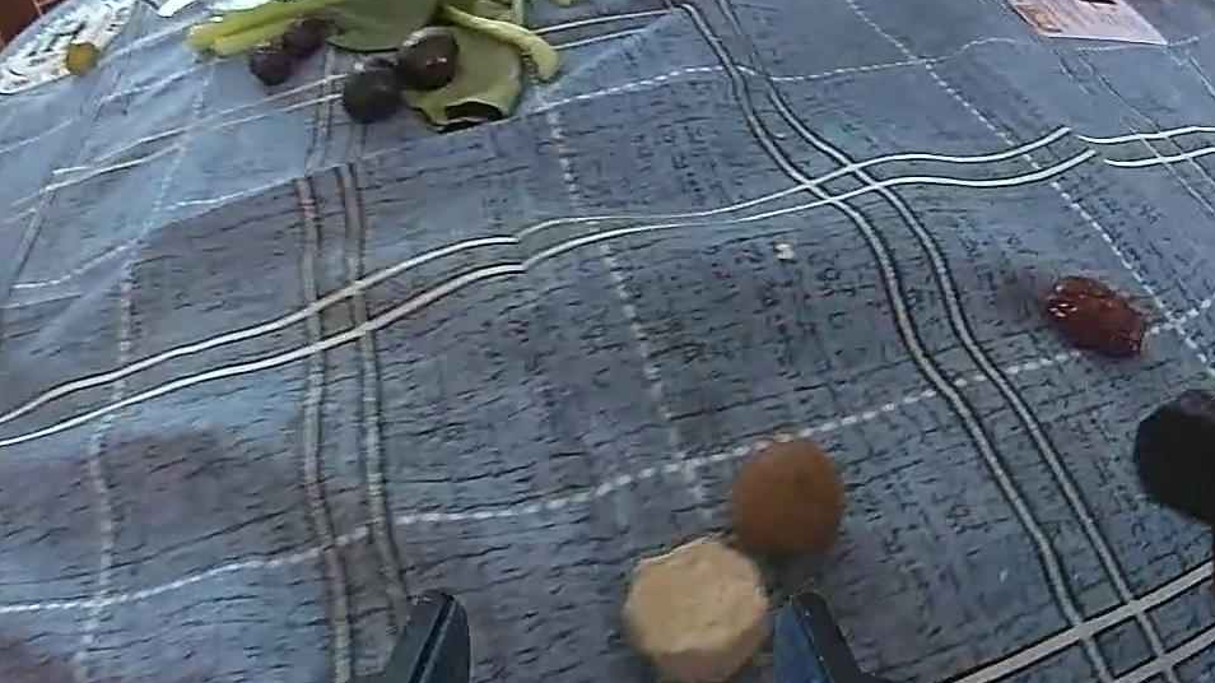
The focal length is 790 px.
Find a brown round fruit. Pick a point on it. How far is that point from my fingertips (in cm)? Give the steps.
Where the fingertips would meet: at (620, 613), depth: about 13.1 cm
Brown round fruit: at (791, 495), depth: about 15.0 cm
Forward = object depth - fingertip depth = 15.0 - 13.1 = 1.9 cm
Right of the fingertips: about 3.3 cm
Down from the fingertips: about -1.8 cm
Straight-line distance = sqrt(forward^2 + right^2 + down^2) = sqrt(1.9^2 + 3.3^2 + (-1.8)^2) = 4.2 cm
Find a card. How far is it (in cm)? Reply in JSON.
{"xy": [1075, 12], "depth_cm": 31.4}
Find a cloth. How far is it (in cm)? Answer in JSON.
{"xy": [971, 204], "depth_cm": 22.1}
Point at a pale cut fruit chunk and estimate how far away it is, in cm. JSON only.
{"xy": [696, 613], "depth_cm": 14.0}
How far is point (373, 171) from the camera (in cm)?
25.3
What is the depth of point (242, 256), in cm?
23.3
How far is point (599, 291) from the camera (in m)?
0.20
